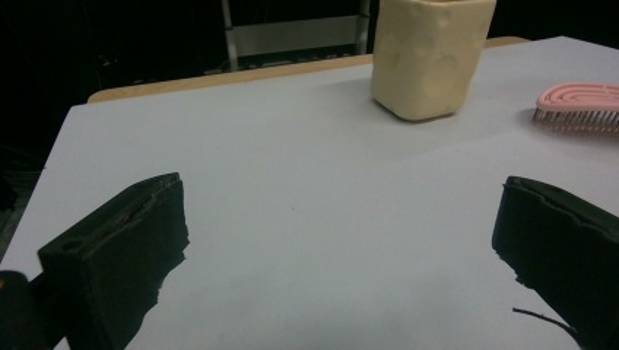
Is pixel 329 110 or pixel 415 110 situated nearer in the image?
pixel 415 110

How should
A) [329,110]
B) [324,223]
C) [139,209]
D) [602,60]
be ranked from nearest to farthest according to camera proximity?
[139,209], [324,223], [329,110], [602,60]

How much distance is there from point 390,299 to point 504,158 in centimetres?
18.3

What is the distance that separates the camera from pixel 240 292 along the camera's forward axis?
6.75 inches

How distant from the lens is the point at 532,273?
77 mm

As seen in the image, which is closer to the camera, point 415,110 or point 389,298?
point 389,298

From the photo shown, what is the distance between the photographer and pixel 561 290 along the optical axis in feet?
0.228

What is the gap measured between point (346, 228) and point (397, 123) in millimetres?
157

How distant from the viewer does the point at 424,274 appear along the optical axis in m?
0.181

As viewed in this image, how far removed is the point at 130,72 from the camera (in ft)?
5.357

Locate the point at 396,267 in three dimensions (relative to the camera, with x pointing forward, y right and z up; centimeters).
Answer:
(18.5, 5.2, -5.4)

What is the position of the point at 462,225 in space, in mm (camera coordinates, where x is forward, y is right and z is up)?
(211, 103, -34)

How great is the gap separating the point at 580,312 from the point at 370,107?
0.302m

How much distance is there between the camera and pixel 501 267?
7.26 inches

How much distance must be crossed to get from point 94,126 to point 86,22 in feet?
3.621

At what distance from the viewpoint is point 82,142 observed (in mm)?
290

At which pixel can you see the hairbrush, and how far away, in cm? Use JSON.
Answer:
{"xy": [580, 105], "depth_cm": 28.7}

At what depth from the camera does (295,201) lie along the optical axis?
0.748 ft
